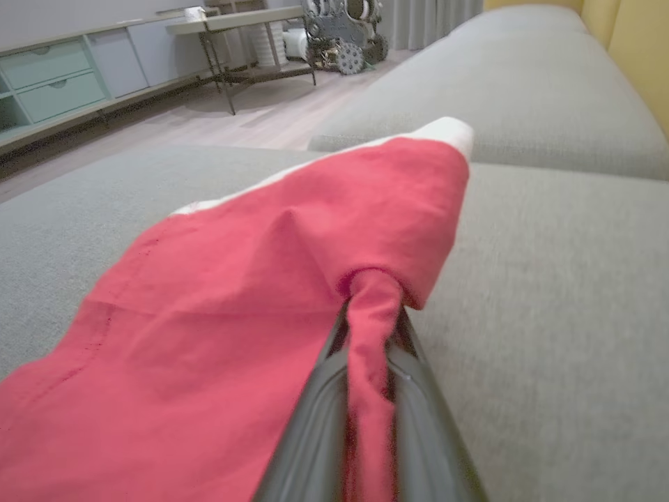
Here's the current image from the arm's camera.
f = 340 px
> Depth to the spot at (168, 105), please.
247.9 centimetres
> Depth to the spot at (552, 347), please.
14.5 centimetres
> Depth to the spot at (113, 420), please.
11.6 centimetres
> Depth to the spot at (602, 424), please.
11.6 centimetres
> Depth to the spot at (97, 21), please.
222.5 centimetres
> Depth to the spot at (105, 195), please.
38.1 centimetres
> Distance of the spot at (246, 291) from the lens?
12.3 centimetres
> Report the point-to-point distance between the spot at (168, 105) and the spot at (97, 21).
56.5 centimetres
